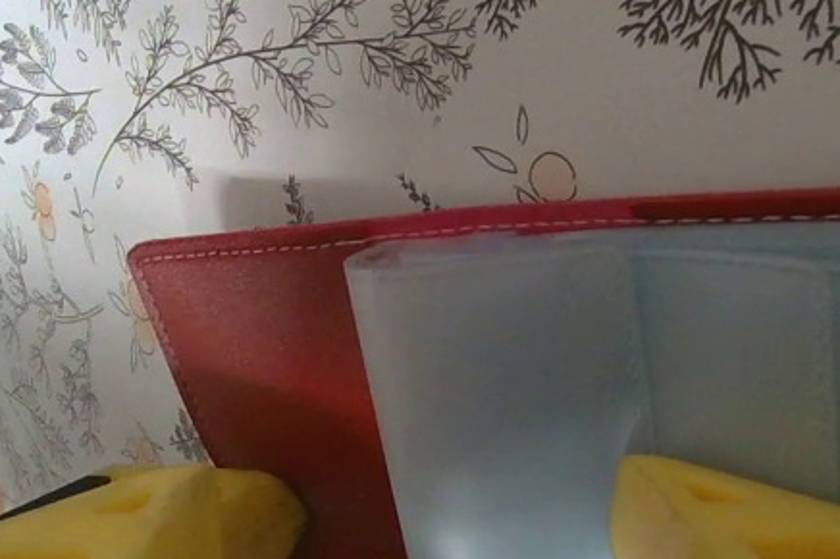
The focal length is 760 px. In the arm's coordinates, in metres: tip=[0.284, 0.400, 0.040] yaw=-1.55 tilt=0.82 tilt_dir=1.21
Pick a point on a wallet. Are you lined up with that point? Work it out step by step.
Wallet: at (251, 305)
Going straight down, the gripper lands at: (514, 439)
Offset right in the image ≈ -0.062 m
Offset up in the image ≈ 0.008 m
Image right, in the arm's axes = (cos(yaw), sin(yaw)) = (cos(-1.55), sin(-1.55)) = (0.021, -1.000)
Image up, in the arm's axes = (-sin(yaw), cos(yaw)) = (1.000, 0.021)
Move = offset right × image right + offset up × image up = -0.062 × (0.021, -1.000) + 0.008 × (1.000, 0.021) = (0.007, 0.062) m
New position = tip + move = (0.284, 0.400) + (0.007, 0.062) = (0.291, 0.462) m
Distance to move = √(0.007² + 0.062²) = 0.062 m
Lined up (within 0.02 m)? 0.062 ≥ 0.02, so no
